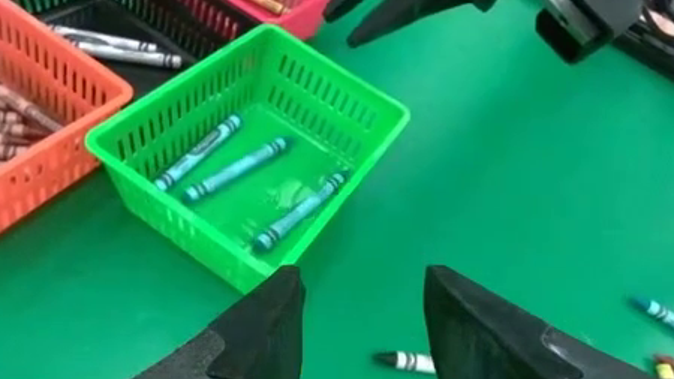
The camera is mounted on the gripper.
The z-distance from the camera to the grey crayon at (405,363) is 261 mm.
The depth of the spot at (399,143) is 373 mm.
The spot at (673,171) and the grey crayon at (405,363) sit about 364 mm from each other.
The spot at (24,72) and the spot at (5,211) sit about 95 mm from each other.
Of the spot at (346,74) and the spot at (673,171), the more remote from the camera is the spot at (673,171).
